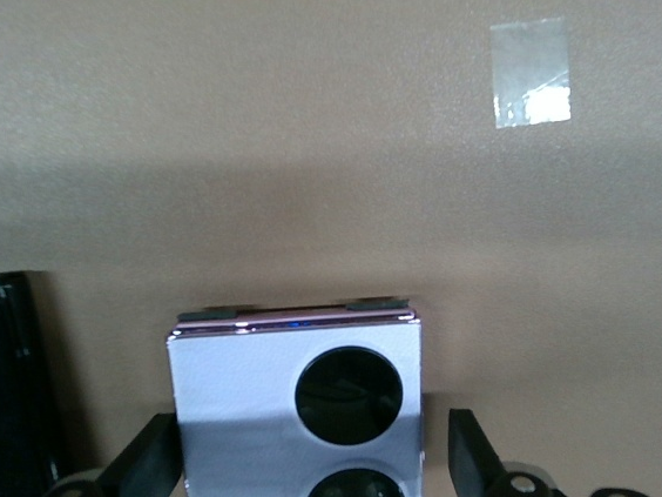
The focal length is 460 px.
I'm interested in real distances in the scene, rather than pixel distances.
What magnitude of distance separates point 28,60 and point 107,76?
2.1cm

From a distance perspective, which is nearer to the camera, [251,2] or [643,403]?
[251,2]

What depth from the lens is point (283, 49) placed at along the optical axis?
0.131 metres

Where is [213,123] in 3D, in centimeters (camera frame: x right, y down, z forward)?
(-3.5, -3.7, 13.4)

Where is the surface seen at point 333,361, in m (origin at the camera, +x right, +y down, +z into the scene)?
(0.001, 0.034, 0.137)

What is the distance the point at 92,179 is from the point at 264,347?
7.1cm

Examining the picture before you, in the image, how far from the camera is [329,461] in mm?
142

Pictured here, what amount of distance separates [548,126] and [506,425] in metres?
0.103

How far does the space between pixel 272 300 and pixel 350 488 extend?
6.4 cm

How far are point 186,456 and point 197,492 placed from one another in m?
0.013

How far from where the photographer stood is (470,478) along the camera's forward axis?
0.122 meters

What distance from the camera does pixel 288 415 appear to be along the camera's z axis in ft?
0.457

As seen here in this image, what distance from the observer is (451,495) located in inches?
6.44

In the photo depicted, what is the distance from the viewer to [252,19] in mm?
129

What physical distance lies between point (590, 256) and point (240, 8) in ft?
0.439

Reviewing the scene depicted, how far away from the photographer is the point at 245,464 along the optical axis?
0.142 metres

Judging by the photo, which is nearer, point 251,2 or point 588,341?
point 251,2

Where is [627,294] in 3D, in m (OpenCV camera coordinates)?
(0.101, 0.016, 0.151)

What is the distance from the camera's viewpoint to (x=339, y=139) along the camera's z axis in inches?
5.39

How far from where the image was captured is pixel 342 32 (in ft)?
0.430
